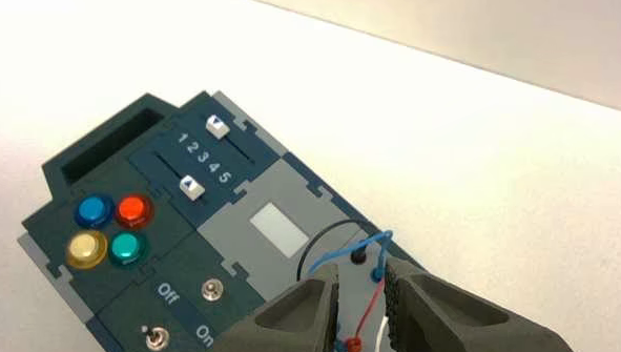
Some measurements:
camera-to-spot at pixel <283, 129> distance ... 21 inches
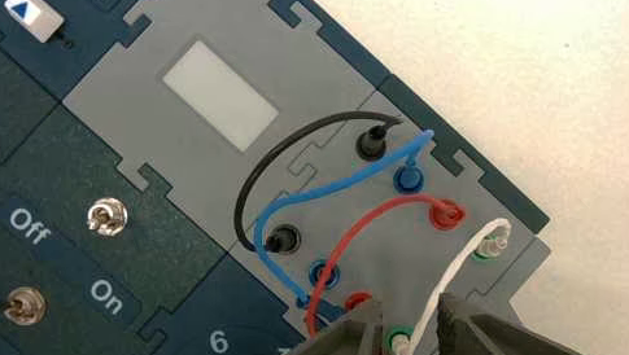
camera-to-red socket @ <445, 215> distance ... 9 inches
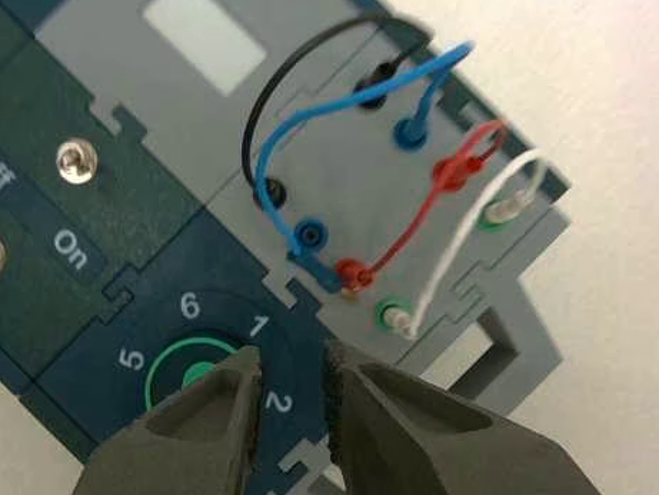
camera-to-spot at pixel <383, 175> distance ... 10 inches
